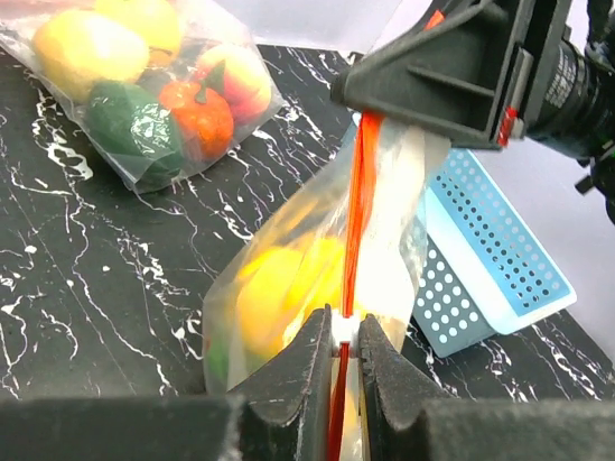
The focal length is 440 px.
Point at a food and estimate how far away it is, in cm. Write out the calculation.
Location: (83, 48)
Edges: (41, 68), (134, 32)
Size in the image = sqrt((134 - 41)**2 + (68 - 32)**2) = 100 px
True size ~ 8.8 cm
Depth = focal length * true size / size in the image = 440 * 8.8 / 100 = 38.7 cm
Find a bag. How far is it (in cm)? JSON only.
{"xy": [162, 79], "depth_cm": 41.1}
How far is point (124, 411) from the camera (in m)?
0.03
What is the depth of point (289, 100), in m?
0.61
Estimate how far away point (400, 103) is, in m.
0.21
